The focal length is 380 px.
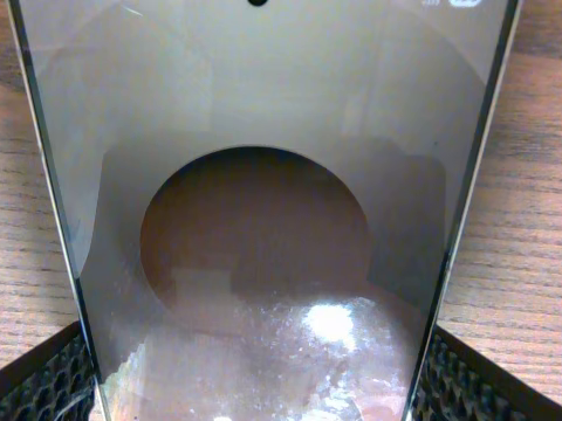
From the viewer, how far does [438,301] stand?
3.40 inches

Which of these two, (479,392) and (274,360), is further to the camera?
(274,360)

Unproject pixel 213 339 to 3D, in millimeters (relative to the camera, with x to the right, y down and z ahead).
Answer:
(-16, 30, 86)

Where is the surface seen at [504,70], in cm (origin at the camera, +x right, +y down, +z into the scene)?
(4.2, -2.7, 7.5)

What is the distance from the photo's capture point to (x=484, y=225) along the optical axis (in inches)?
3.47

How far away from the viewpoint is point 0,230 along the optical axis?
0.081 metres

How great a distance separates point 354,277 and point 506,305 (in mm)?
44

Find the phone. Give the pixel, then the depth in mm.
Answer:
[258,176], 72 mm

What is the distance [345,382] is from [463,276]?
3.8cm

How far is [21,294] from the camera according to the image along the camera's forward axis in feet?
0.290

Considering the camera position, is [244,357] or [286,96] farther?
[244,357]

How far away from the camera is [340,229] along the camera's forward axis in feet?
0.254

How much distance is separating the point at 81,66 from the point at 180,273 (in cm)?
4.4

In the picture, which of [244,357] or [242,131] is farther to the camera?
[244,357]

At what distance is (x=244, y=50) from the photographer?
0.208 feet

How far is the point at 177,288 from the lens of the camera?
0.080 m

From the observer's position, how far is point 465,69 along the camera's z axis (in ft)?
0.222

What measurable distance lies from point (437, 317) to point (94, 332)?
0.078 m
